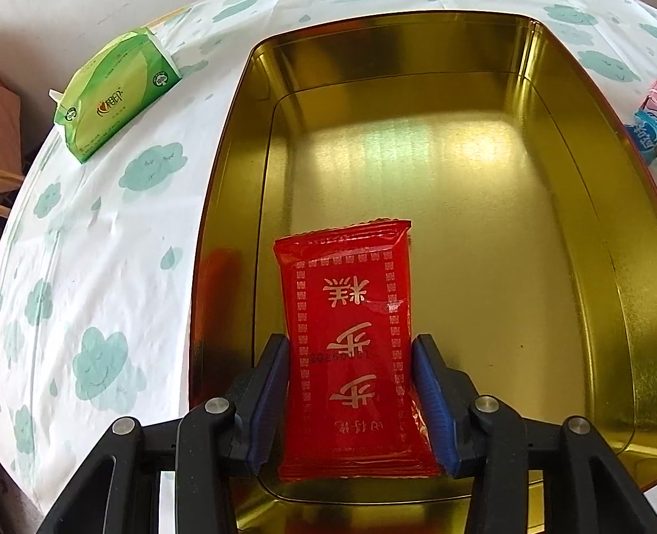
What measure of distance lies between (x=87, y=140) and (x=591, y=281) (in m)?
0.396

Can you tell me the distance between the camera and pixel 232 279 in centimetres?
12.9

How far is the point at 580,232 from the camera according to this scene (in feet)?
0.410

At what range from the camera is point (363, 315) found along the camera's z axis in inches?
4.71

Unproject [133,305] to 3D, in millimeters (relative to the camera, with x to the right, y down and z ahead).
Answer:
(-119, 24, 171)

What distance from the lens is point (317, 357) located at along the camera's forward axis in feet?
0.387

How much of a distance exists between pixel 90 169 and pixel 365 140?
26.1 centimetres

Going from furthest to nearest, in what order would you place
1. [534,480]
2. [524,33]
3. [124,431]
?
[524,33]
[534,480]
[124,431]

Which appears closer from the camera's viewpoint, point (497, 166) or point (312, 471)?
point (312, 471)

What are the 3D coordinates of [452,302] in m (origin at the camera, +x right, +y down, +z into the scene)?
(0.052, 0.015, 0.131)

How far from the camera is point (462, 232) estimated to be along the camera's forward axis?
140mm

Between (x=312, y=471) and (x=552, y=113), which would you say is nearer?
(x=312, y=471)

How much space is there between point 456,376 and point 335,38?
18.3 cm

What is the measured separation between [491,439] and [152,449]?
0.083 meters

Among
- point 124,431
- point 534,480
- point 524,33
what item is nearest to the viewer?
point 124,431

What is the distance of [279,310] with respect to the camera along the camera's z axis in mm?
147

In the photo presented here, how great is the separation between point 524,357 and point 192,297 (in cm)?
13.0

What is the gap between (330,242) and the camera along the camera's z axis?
0.131 m

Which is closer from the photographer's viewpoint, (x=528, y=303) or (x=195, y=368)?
(x=195, y=368)

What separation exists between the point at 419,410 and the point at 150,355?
0.140 m

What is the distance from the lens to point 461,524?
0.096 meters

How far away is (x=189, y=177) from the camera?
0.195 meters

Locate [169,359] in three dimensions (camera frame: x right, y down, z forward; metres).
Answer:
(-0.085, 0.049, 0.153)
